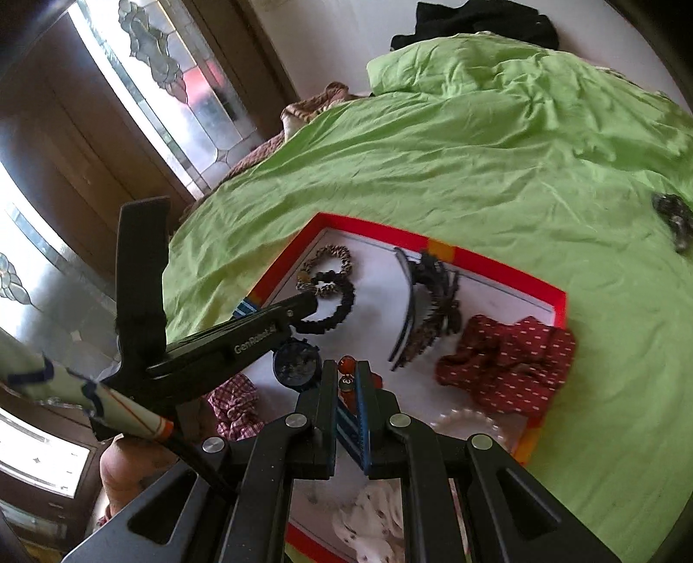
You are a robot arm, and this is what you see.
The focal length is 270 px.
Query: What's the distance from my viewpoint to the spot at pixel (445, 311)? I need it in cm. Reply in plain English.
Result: The estimated depth of the spot at pixel (445, 311) from the camera is 17.8 cm.
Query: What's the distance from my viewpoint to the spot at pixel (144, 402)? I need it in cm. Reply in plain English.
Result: The estimated depth of the spot at pixel (144, 402) from the camera is 8.2 cm.
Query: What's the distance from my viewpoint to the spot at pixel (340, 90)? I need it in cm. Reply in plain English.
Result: The estimated depth of the spot at pixel (340, 90) from the camera is 55.7 cm.
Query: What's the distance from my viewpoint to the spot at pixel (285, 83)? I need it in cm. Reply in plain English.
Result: The estimated depth of the spot at pixel (285, 83) from the camera is 80.3 cm.
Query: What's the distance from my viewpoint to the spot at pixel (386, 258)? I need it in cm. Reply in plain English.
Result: The estimated depth of the spot at pixel (386, 258) from the camera is 25.7 cm.
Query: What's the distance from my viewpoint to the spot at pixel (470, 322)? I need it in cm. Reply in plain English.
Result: The estimated depth of the spot at pixel (470, 322) from the camera is 18.7 cm.
